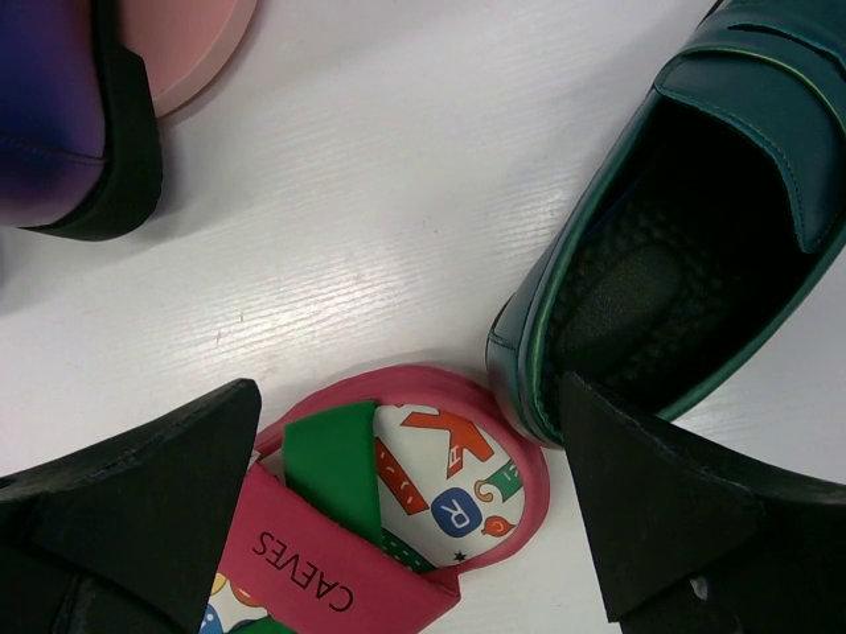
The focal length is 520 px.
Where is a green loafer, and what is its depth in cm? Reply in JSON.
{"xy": [703, 230], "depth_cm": 21.3}
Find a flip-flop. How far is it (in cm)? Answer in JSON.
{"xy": [427, 455], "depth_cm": 23.9}
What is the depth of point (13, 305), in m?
0.306
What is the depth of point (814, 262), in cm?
17.6
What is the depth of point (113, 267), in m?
0.295
